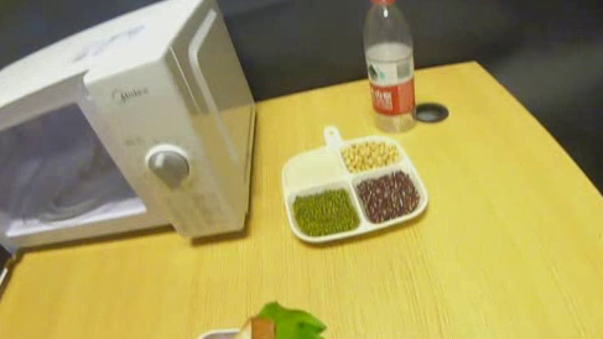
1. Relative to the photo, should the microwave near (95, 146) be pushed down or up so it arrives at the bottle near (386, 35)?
up
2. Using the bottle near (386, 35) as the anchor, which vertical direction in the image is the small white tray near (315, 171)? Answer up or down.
down
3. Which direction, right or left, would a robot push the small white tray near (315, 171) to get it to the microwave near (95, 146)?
left
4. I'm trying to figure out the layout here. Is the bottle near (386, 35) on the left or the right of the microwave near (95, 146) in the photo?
right
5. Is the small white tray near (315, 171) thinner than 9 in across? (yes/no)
yes
